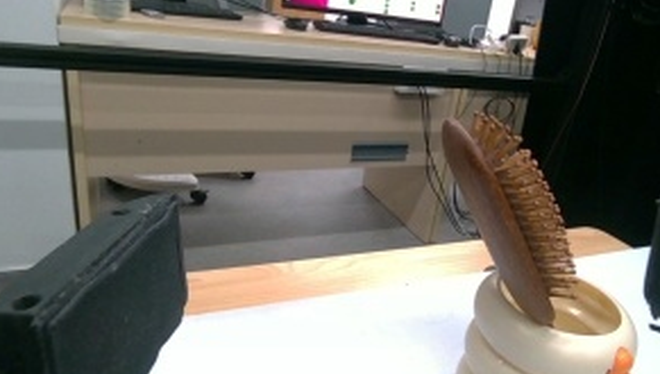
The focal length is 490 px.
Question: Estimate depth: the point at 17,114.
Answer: 123 cm

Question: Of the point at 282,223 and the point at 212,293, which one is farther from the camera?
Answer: the point at 282,223

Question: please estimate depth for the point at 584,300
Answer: 33 cm

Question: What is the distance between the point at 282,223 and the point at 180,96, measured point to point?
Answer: 71 cm

